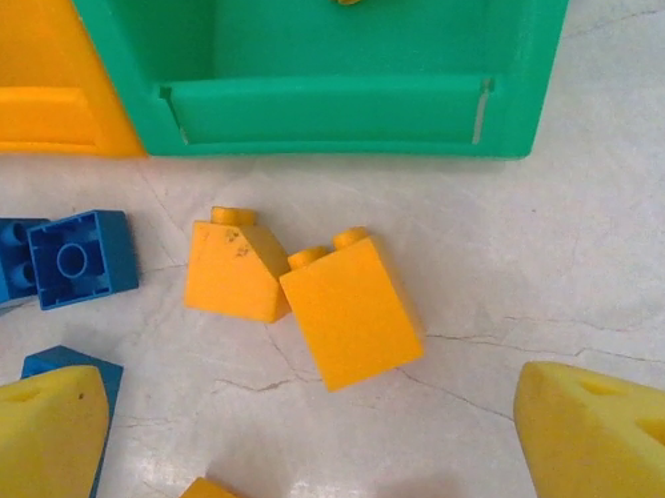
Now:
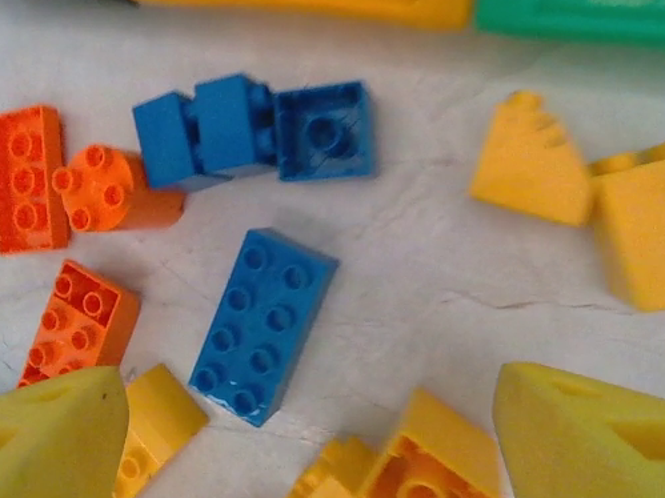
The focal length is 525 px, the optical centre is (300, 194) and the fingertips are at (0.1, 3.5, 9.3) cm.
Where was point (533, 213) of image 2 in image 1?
[238, 316]
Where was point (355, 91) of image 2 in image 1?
[93, 219]
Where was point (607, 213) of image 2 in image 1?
[291, 308]
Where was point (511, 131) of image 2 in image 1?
[206, 246]
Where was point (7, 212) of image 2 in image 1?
out of view
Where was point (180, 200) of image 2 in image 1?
out of view
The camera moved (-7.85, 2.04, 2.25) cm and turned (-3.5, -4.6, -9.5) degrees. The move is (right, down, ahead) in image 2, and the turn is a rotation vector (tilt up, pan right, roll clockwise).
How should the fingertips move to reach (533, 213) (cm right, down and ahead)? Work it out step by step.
In image 1: (238, 316)
Lens distortion: small
Without the rotation = (238, 316) rotated by (3.5, 4.6, 9.5) degrees = (264, 274)
Shift in x = 264 - 533 = -269 px
Pixels from centre = 264 - 300 = -36 px
Depth = (focal length · move right - pixels from centre · move ahead) / shift = (525 · (-7.85) - (-36) · 2.25) / (-269) = (-4121.25 - (-81)) / (-269) = -4040.25 / (-269) = 15.0 cm
Right of the camera = (x - centre x) · depth / focal length = (533 - 300) · 15.0 / 525 = 6.7 cm
Down from the camera = (y - centre y) · depth / focal length = (213 - 194) · 15.0 / 525 = 0.5 cm
From the fingertips = (right, down, depth) - fingertips = (6.7, 0.5, 15.0) - (0.1, 3.5, 9.3) = (6.6, -3.0, 5.7) cm
Would the fingertips close on that exact spot? no
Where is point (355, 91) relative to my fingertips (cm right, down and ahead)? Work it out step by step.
In image 1: (93, 219)
Lens distortion: small
Without the rotation = (93, 219) rotated by (3.5, 4.6, 9.5) degrees = (141, 157)
Shift in x = 141 - 355 = -214 px
Pixels from centre = 141 - 300 = -159 px
Depth = (focal length · move right - pixels from centre · move ahead) / shift = (525 · (-7.85) - (-159) · 2.25) / (-214) = (-4121.25 - (-357.75)) / (-214) = -3763.5 / (-214) = 17.6 cm
Right of the camera = (x - centre x) · depth / focal length = (355 - 300) · 17.6 / 525 = 1.8 cm
Down from the camera = (y - centre y) · depth / focal length = (91 - 194) · 17.6 / 525 = -3.5 cm
From the fingertips = (right, down, depth) - fingertips = (1.8, -3.5, 17.6) - (0.1, 3.5, 9.3) = (1.7, -7.0, 8.3) cm
Would the fingertips close on that exact spot? no
